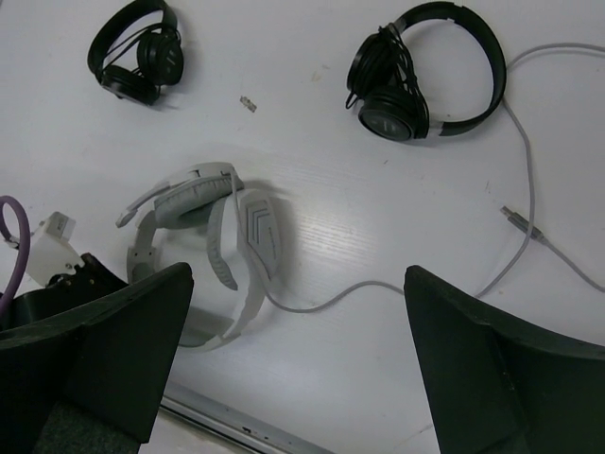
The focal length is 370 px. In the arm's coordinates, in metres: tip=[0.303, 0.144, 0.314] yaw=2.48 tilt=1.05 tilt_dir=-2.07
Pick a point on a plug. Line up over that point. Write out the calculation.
Plug: at (515, 215)
Going straight down, the gripper lands at: (379, 280)
Error right in the picture: about 0.147 m
Error up in the picture: about 0.068 m
Picture right, in the arm's axes = (cos(yaw), sin(yaw)) = (cos(2.48), sin(2.48)) = (-0.789, 0.614)
Picture up, in the arm's axes = (-sin(yaw), cos(yaw)) = (-0.614, -0.789)
Move = error right * picture right + error up * picture up = 0.147 * (-0.789, 0.614) + 0.068 * (-0.614, -0.789) = (-0.158, 0.037) m
New position = tip + move = (0.303, 0.144) + (-0.158, 0.037) = (0.145, 0.181) m
Distance to move = sqrt((-0.158)^2 + 0.037^2) = 0.162 m
Lined up already (within 0.02 m)? 0.162 >= 0.02, so no
